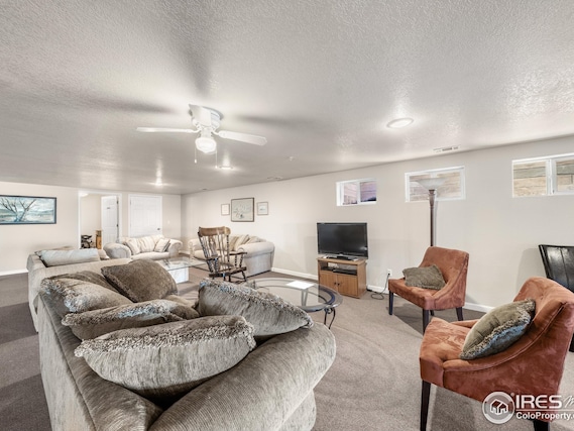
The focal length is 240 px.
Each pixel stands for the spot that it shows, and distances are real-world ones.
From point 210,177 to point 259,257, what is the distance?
2065mm

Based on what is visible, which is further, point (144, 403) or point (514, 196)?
point (514, 196)

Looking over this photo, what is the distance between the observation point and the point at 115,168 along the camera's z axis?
4.05 meters

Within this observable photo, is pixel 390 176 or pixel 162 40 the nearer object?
pixel 162 40

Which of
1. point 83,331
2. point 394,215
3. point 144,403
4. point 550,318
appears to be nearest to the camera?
point 144,403

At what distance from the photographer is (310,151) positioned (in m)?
3.27

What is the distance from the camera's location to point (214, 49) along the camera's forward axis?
127cm

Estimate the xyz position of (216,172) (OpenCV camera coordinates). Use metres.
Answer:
(-1.35, -0.82, 4.59)

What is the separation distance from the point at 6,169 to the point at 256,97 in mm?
5030

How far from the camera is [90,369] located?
33.6 inches

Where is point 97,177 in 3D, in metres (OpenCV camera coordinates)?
(-3.85, -0.78, 4.86)

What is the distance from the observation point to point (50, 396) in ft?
4.35

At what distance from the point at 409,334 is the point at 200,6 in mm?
3227

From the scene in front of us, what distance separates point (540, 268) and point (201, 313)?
392 cm

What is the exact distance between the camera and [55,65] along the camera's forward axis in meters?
1.37

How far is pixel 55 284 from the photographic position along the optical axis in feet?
4.27

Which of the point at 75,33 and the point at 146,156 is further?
the point at 146,156

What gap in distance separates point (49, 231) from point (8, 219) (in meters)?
0.75

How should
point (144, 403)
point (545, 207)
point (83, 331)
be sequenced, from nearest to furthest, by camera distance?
point (144, 403)
point (83, 331)
point (545, 207)

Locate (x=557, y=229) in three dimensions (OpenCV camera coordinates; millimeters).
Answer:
(3154, 165, 2879)

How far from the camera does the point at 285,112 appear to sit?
2.05 m

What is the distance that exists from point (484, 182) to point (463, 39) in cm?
275

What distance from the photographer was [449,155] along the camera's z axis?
354 cm
